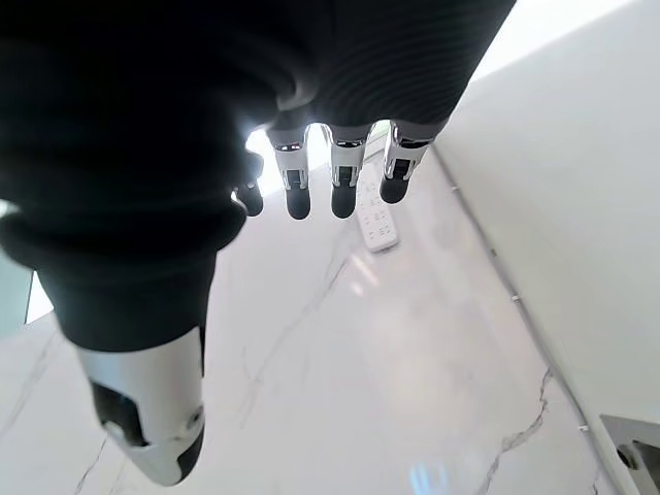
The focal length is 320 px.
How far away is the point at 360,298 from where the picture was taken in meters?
0.708

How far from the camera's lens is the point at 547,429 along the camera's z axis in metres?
0.523

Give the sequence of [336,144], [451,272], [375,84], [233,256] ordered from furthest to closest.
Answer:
[233,256] → [451,272] → [336,144] → [375,84]

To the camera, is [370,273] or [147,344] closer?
[147,344]

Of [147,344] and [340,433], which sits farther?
[340,433]

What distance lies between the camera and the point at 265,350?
0.768 meters

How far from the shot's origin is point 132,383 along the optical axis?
0.233 feet

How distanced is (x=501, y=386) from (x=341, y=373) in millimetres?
292

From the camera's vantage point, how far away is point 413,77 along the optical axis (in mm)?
80

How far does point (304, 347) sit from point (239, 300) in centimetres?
22.3

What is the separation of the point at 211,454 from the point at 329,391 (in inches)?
12.73

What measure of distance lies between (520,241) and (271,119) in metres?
0.498

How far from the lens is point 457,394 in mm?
589

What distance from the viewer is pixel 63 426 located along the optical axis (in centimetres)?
84.6

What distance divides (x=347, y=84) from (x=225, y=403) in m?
0.818

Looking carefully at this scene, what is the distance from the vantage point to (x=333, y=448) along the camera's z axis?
0.651 m

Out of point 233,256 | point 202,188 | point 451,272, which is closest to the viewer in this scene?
point 202,188

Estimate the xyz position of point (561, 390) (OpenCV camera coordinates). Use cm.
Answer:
(39.9, 20.2, 52.4)

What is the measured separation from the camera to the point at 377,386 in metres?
0.649

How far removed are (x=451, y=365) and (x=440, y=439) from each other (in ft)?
0.427

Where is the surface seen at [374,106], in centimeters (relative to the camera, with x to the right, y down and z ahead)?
(1.6, -4.3, 8.7)

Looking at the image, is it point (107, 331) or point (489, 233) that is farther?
point (489, 233)

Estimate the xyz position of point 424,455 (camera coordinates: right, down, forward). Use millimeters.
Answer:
(198, 343, 587)
